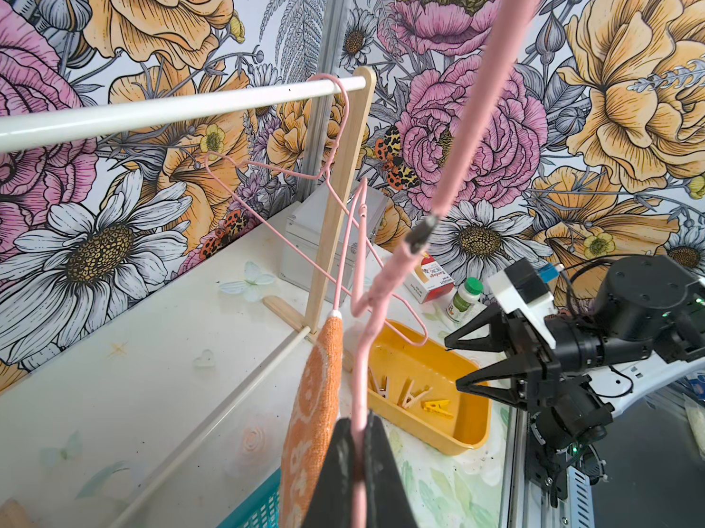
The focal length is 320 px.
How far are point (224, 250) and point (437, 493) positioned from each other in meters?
0.62

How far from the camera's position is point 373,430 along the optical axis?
0.08 meters

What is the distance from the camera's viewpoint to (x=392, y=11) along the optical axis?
0.68 metres

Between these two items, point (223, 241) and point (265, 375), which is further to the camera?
point (223, 241)

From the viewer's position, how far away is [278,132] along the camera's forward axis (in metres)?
0.77

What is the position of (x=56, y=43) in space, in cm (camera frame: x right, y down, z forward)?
(-32.2, -22.6, 35.3)

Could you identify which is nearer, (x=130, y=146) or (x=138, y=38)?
(x=138, y=38)

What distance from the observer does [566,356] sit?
1.102ft

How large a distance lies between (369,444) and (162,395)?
55.4 cm

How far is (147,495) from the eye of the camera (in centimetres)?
42.1

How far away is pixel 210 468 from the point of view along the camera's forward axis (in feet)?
1.51

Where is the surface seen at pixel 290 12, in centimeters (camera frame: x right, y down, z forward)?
(-12.0, -46.4, 62.3)

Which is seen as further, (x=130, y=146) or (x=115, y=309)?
(x=115, y=309)

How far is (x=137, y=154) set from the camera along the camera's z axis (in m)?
0.49

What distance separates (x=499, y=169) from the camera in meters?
0.73

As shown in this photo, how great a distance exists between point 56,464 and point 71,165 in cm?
36.4

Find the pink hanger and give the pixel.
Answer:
(468, 130)

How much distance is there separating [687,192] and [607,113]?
0.690 ft
